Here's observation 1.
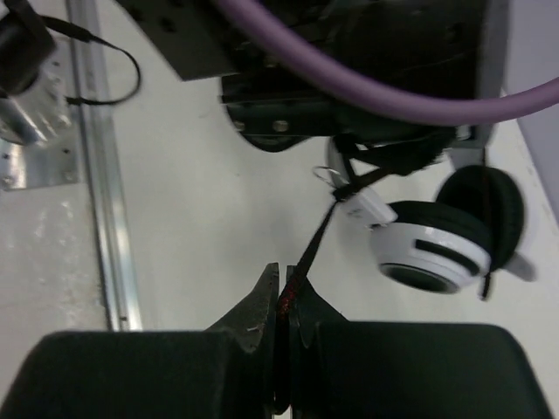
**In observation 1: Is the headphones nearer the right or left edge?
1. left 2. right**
2.

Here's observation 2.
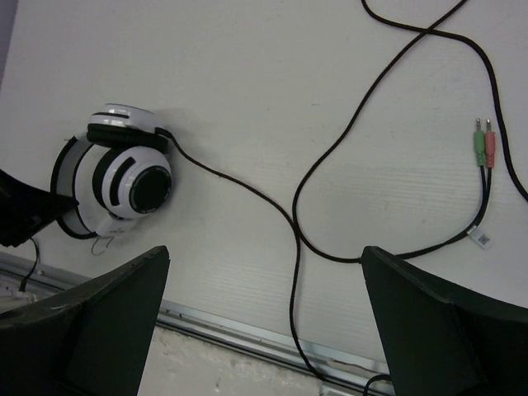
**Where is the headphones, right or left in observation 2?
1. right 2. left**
2.

